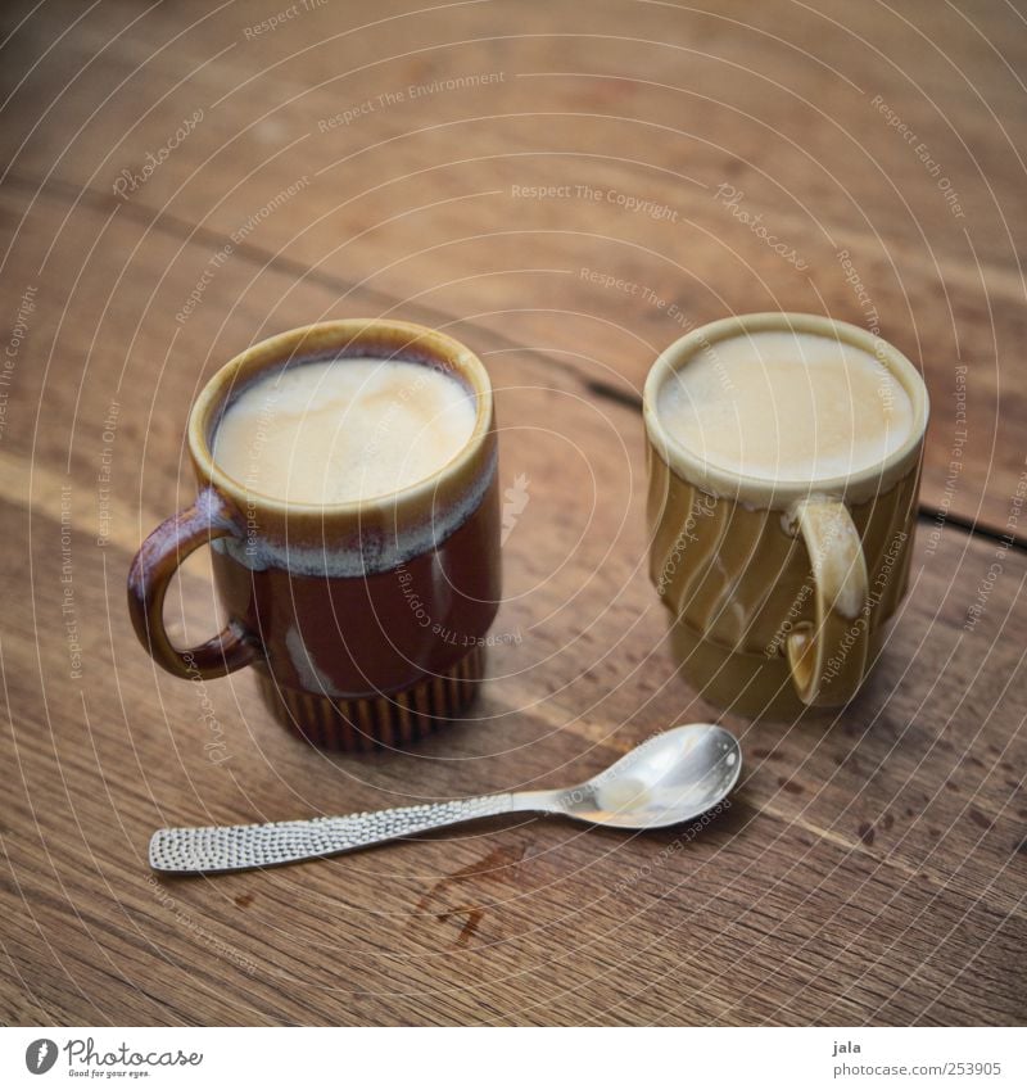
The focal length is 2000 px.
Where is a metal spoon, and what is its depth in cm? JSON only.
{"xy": [597, 800], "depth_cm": 51.5}
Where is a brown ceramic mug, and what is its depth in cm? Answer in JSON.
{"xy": [340, 566], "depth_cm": 48.5}
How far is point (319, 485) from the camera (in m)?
0.498
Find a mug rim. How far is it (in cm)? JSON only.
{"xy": [324, 347], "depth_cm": 52.8}
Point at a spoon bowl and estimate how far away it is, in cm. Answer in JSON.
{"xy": [660, 781], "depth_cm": 51.7}
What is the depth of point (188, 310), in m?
0.669
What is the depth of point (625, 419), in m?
0.622
